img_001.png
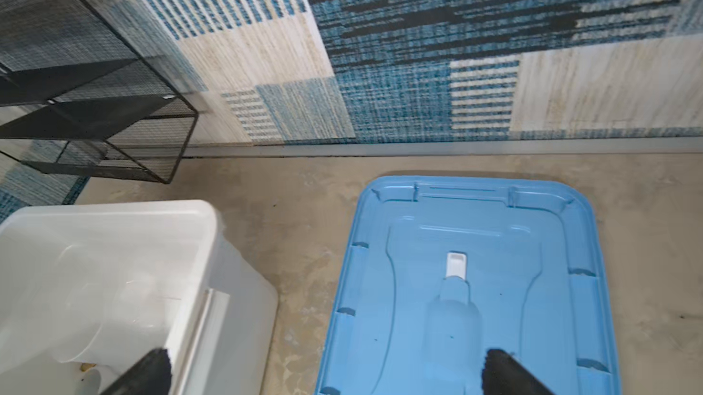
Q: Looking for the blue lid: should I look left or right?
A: right
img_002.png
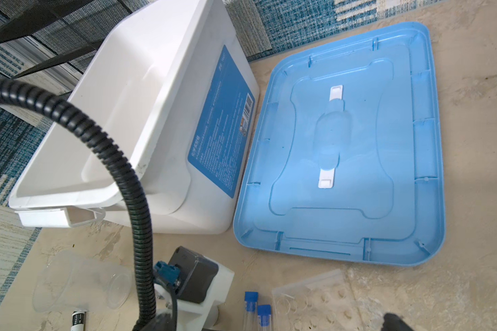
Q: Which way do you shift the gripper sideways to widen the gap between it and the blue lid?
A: left
